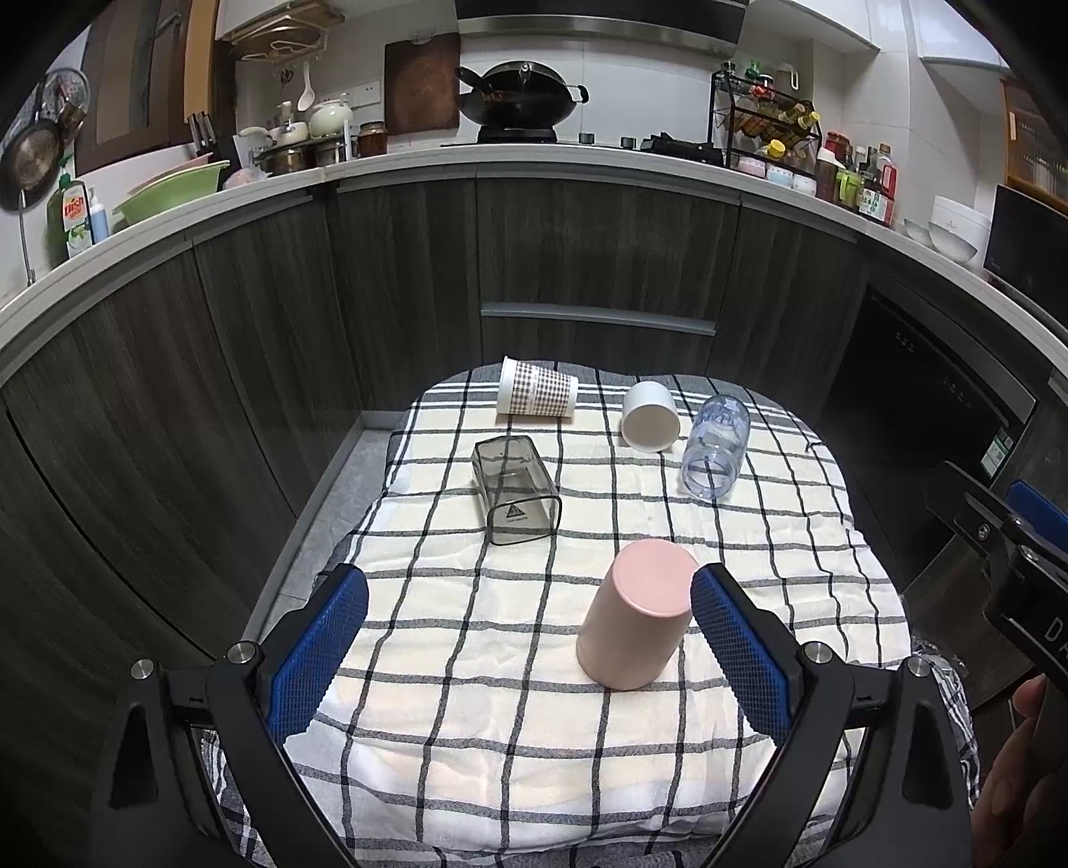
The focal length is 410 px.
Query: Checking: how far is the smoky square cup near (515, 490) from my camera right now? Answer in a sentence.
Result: The smoky square cup near (515, 490) lies at roughly 34.9 centimeters from the camera.
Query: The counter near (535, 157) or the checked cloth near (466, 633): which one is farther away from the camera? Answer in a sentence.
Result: Measured from the camera, the farther of the counter near (535, 157) and the checked cloth near (466, 633) is the counter.
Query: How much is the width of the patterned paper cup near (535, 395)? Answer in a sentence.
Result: In reality, the patterned paper cup near (535, 395) is 6.2 centimeters wide.
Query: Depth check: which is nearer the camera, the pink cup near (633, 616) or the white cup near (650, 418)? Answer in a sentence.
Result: Of the pink cup near (633, 616) and the white cup near (650, 418), the one in front from the camera's view is the pink cup.
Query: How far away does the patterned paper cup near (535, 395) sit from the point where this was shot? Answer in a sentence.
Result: The patterned paper cup near (535, 395) lies at roughly 48.3 centimeters from the camera.
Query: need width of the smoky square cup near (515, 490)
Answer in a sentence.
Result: The true width of the smoky square cup near (515, 490) is 6.4 centimeters.
